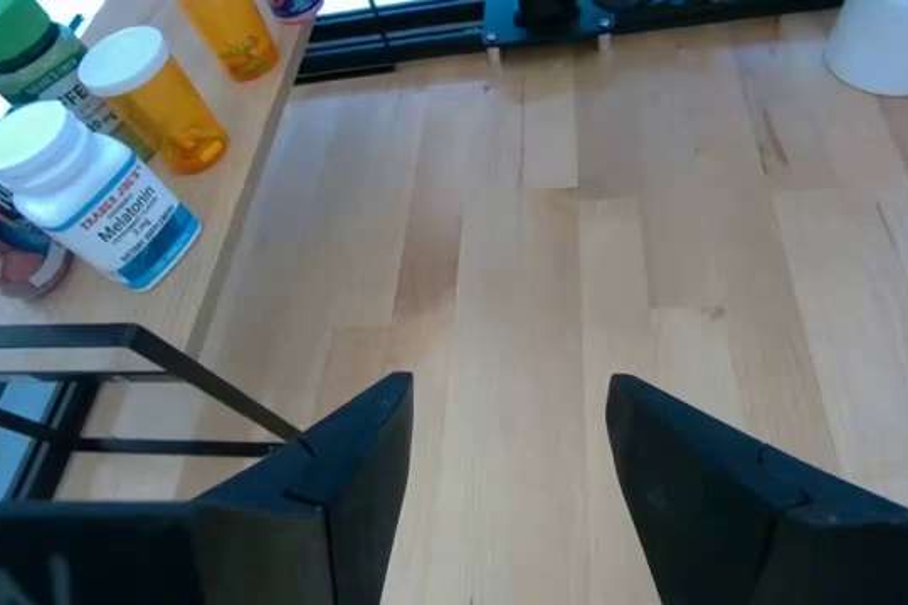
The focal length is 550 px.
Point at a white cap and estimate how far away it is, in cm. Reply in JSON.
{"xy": [128, 56], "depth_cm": 26.3}
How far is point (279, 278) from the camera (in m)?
0.45
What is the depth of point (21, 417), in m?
0.36
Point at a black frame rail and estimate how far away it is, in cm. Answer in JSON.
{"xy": [58, 437], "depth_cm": 39.2}
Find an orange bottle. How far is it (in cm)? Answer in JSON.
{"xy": [248, 61], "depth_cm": 33.6}
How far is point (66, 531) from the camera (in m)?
0.04
